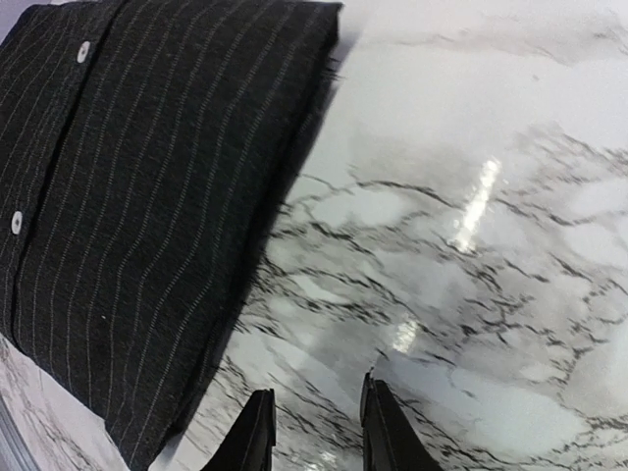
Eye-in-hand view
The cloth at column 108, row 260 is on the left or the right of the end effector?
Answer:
That's left.
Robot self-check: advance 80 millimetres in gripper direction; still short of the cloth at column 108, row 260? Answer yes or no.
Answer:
No
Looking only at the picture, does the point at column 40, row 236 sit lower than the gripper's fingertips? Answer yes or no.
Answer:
No.
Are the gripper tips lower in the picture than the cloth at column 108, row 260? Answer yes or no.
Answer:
Yes.
